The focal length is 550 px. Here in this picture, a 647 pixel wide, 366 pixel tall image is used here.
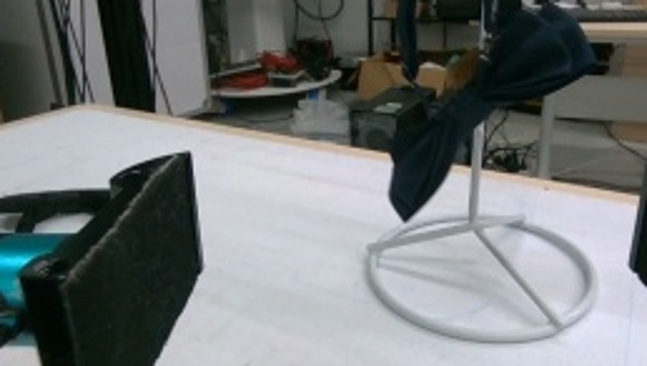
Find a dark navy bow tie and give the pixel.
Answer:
(477,86)

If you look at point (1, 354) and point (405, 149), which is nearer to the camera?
point (405, 149)

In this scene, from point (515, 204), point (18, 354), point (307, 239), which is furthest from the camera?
point (515, 204)

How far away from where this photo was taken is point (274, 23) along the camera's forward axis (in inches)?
126.88

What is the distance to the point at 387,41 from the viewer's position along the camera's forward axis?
11.227 ft

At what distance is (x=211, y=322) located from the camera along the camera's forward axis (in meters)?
0.301

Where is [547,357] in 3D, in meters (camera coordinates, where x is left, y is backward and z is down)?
(-0.109, -0.260, 0.084)

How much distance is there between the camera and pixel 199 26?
2.608m

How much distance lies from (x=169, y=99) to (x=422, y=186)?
2.451m

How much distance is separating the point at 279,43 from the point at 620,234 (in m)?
3.102

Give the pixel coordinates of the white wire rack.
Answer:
[477,274]

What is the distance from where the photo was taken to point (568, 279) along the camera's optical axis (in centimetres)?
31.8

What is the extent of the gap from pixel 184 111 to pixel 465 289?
248.0 centimetres

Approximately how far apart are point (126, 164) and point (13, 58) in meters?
2.037

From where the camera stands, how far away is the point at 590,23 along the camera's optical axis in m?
1.359

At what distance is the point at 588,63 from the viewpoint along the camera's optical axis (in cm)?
22.0

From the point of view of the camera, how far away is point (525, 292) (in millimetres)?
310

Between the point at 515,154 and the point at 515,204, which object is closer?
the point at 515,204

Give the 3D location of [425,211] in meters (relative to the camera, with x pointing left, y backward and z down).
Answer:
(-0.077, -0.409, 0.021)
